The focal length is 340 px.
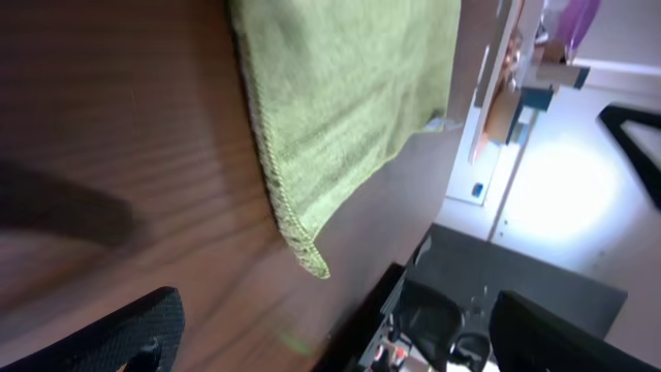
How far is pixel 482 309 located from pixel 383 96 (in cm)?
357.1

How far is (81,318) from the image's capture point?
9.9 centimetres

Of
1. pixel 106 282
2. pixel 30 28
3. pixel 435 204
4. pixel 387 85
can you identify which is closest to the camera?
pixel 30 28

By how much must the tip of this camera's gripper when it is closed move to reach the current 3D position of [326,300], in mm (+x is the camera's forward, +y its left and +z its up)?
(195, 4, -64)

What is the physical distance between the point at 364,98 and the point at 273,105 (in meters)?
0.094

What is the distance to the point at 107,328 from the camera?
0.068 metres

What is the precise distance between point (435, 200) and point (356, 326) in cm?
37.6

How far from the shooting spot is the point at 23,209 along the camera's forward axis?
0.255ft

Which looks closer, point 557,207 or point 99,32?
point 99,32

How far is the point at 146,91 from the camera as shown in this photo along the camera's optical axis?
9.5 centimetres

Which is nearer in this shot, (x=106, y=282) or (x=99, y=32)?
(x=99, y=32)

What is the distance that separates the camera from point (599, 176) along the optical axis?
9.457 ft

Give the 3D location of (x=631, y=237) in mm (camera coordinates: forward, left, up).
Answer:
(2828, -2543, -427)

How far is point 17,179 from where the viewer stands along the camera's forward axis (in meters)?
0.075

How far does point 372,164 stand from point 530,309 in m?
0.192

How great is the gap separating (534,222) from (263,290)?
357.9 cm

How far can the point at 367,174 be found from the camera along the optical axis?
0.859ft

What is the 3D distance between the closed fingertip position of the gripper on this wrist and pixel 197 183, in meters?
0.066

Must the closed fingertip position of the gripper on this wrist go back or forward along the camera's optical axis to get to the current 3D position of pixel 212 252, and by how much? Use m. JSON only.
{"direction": "forward", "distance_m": 0.046}

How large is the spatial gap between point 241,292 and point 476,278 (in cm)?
358.5

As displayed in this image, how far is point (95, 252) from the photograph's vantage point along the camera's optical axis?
0.096 m

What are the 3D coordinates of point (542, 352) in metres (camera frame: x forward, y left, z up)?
(0.073, -0.046, -0.036)

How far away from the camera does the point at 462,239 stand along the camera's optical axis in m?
3.431

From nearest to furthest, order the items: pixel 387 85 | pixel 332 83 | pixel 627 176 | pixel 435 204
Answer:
pixel 332 83 → pixel 387 85 → pixel 435 204 → pixel 627 176

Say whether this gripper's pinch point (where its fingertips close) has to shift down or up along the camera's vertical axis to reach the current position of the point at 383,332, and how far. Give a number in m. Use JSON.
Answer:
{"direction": "down", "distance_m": 0.147}

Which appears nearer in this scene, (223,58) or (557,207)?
(223,58)

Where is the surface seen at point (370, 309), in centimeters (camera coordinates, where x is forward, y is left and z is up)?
(41.5, -4.6, -15.2)
